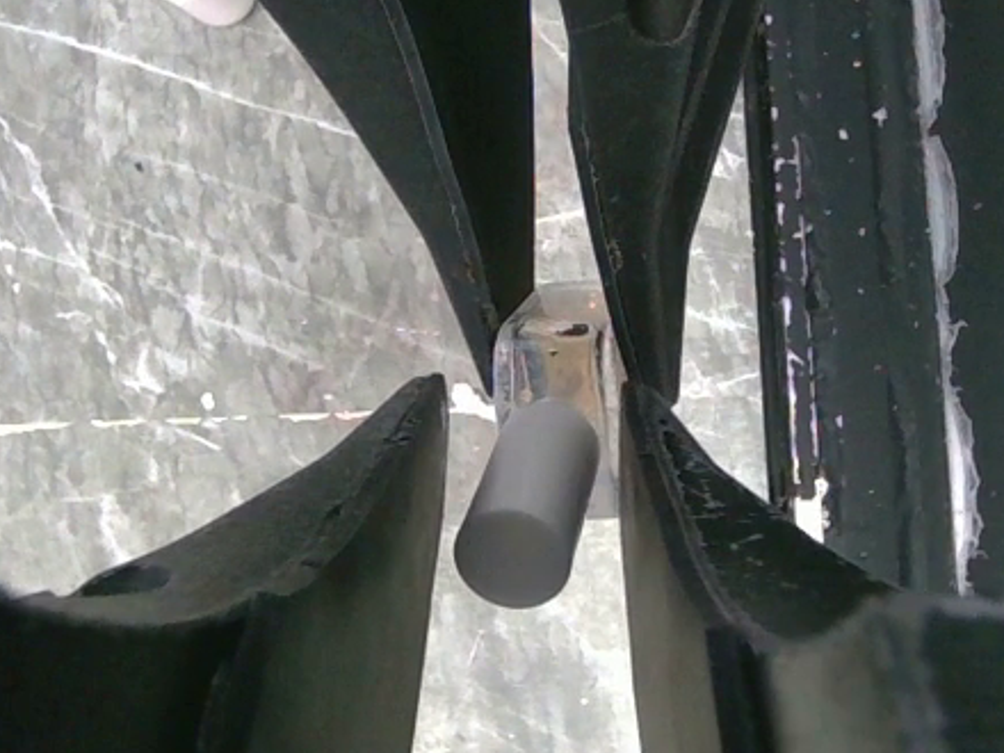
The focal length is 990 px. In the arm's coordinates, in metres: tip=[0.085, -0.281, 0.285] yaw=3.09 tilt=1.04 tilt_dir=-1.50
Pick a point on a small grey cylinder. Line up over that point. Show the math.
Small grey cylinder: pixel (532, 494)
Spot straight below the gripper: (534, 404)
Gap right in the picture ≈ 0.006 m
Gap up in the picture ≈ -0.012 m
Picture right, in the arm's axes = (cos(yaw), sin(yaw)) = (cos(3.09), sin(3.09)) = (-0.999, 0.052)
Picture up, in the arm's axes = (-sin(yaw), cos(yaw)) = (-0.052, -0.999)
Move = gap right · picture right + gap up · picture up = 0.006 · (-0.999, 0.052) + (-0.012) · (-0.052, -0.999) = (-0.005, 0.012) m
New position = tip + move = (0.085, -0.281) + (-0.005, 0.012) = (0.080, -0.269) m
Distance to move = √((-0.005)² + 0.012²) = 0.013 m
Lined up before the move (within 0.02 m)? 0.013 < 0.02, so yes
